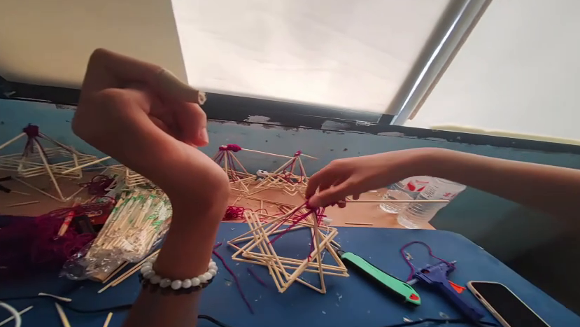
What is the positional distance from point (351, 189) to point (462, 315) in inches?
14.09

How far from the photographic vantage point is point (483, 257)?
1.660 ft

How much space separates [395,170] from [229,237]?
13.07 inches

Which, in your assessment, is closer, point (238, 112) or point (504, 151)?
point (238, 112)

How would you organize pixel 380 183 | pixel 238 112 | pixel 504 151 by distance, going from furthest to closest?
pixel 504 151
pixel 238 112
pixel 380 183

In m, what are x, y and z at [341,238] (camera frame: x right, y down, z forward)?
(0.114, 0.220, 0.474)

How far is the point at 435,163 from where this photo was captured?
0.24 metres

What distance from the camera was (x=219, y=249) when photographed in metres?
0.37

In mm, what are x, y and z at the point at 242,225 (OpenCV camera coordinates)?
(-101, 176, 448)

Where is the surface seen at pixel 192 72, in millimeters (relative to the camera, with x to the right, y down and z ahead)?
(-236, -282, 574)

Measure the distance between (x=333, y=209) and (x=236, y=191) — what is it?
27.1 cm

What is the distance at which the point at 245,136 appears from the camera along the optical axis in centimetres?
66.4

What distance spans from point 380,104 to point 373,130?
0.312 ft

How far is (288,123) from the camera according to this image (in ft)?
2.17

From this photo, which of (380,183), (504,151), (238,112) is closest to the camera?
(380,183)

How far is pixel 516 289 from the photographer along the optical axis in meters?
0.42

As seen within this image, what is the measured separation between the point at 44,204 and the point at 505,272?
100.9cm

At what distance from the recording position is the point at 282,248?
0.55 meters

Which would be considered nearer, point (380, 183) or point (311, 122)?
point (380, 183)

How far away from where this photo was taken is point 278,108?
636 millimetres

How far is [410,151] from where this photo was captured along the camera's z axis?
25.5cm

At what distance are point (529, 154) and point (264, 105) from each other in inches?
41.91
